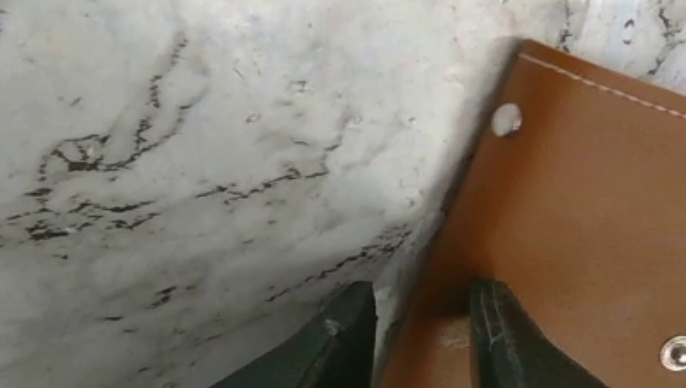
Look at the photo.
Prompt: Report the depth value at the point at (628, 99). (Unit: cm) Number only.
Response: 13.7

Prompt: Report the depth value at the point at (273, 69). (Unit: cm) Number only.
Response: 11.9

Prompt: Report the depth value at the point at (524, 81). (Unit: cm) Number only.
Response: 13.8

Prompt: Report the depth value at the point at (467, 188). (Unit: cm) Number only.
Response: 14.6

